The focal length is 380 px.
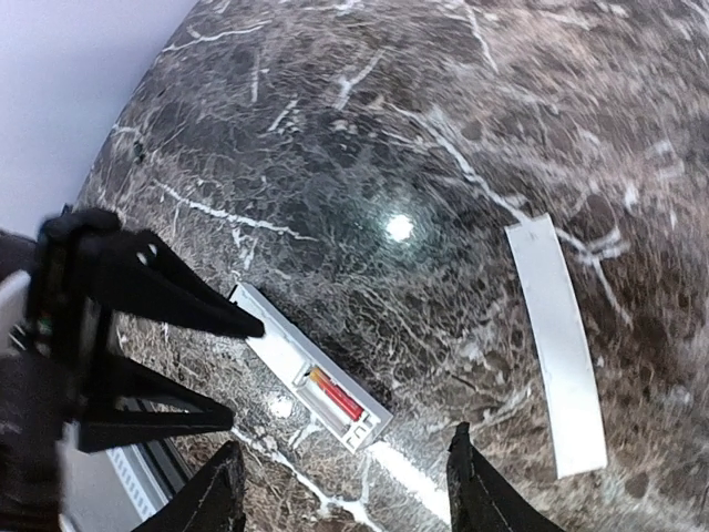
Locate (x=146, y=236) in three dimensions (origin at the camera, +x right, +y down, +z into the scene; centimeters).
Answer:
(-9.3, -1.4, 16.2)

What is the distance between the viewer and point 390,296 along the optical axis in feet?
0.804

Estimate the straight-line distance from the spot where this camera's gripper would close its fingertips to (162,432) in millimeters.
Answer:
99

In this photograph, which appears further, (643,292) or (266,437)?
(266,437)

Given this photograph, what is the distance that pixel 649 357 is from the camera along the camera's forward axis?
159 millimetres

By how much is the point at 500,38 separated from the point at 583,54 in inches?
2.64

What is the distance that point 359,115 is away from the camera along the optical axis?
291 mm

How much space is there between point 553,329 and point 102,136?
2.454 ft

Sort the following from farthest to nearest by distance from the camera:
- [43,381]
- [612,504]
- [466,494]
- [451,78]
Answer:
1. [451,78]
2. [612,504]
3. [43,381]
4. [466,494]

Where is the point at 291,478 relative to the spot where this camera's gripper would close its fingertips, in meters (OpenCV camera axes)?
(-0.039, 0.104, 0.156)

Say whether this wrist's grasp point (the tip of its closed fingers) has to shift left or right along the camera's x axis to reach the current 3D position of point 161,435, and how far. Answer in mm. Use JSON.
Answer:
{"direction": "left", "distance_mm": 82}

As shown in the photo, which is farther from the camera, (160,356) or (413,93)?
(160,356)

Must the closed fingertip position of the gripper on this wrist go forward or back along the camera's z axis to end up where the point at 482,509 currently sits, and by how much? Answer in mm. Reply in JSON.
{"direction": "back", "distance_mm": 28}

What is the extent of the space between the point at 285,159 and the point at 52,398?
260mm

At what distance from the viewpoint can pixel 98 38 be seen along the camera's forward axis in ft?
1.571

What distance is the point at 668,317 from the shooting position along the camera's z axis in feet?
0.517

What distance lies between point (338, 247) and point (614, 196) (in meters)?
0.190

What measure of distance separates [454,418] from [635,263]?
0.462ft

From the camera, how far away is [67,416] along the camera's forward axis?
0.119 metres

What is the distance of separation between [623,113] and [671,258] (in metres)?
0.100

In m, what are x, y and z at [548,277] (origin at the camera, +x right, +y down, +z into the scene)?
(0.117, 0.006, 0.196)

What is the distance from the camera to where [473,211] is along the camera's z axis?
23.0 centimetres

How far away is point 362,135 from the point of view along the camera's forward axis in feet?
0.934

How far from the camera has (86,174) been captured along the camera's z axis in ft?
1.985

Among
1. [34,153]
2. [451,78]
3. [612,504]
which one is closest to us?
[612,504]

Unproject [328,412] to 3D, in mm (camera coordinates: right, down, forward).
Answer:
(-10, 92, 228)

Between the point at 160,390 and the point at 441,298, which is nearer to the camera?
the point at 160,390
